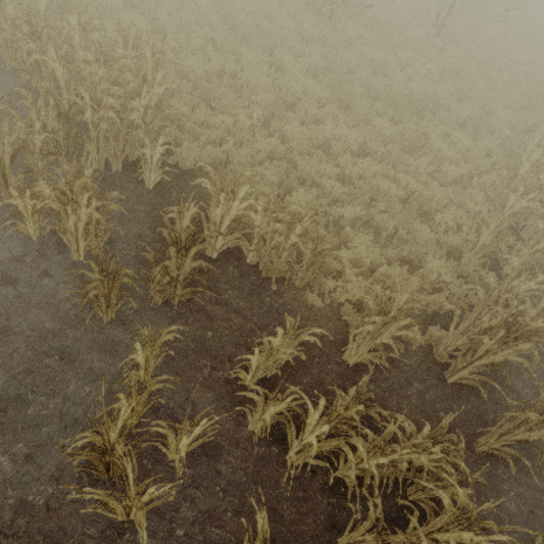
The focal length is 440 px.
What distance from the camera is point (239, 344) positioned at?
6527 mm

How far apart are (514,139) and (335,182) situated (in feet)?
21.2

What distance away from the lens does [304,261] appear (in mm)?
6509

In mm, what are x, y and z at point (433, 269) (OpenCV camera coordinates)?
(2760, -93, 7704)

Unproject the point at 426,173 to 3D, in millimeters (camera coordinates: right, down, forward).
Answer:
(3570, -2332, 10148)

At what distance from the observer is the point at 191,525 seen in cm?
514

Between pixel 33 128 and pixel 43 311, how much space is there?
2.84m

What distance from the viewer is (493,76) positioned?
13.8 meters

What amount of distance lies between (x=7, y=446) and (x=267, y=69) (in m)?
9.39

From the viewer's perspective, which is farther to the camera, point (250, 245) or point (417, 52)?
point (417, 52)

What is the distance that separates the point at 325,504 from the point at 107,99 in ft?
22.4

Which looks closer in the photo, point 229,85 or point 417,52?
point 229,85

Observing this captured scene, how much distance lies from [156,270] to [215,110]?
16.9 feet

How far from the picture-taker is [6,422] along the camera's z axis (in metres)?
5.17

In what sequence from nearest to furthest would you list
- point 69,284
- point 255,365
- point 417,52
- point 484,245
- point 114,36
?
point 255,365 < point 69,284 < point 484,245 < point 114,36 < point 417,52

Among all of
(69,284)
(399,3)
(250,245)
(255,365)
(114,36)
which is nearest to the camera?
(255,365)

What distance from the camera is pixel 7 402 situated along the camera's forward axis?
17.3 ft

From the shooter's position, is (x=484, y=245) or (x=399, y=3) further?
(x=399, y=3)

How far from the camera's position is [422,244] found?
8213 mm

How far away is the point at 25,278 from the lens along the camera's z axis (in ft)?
20.3

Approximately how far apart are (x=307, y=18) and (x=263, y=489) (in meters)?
12.7

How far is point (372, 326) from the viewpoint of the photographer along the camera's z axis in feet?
19.0

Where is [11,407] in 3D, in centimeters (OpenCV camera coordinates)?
(-311, 159, 527)
